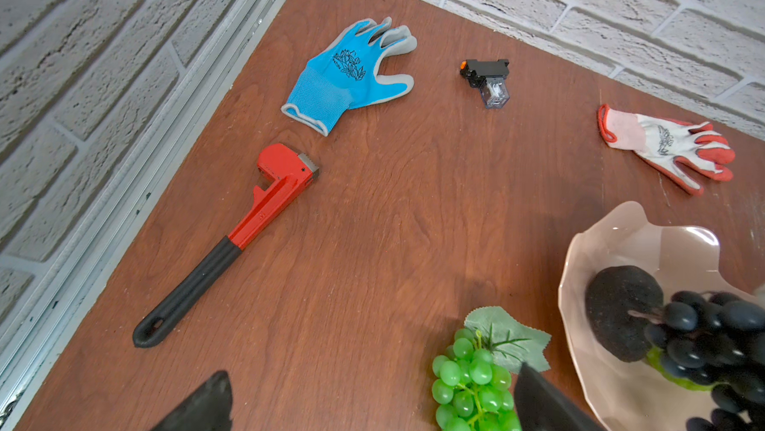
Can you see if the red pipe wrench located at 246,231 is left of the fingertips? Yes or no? yes
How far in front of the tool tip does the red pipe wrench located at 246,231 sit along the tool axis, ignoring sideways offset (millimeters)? ~192 mm
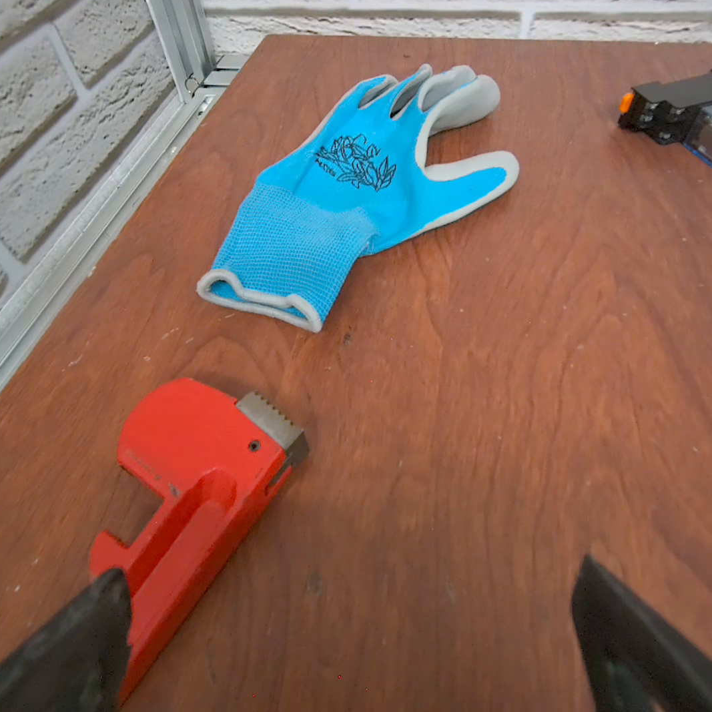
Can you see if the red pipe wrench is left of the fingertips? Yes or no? yes
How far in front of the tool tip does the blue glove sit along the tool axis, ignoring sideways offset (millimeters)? ~180 mm
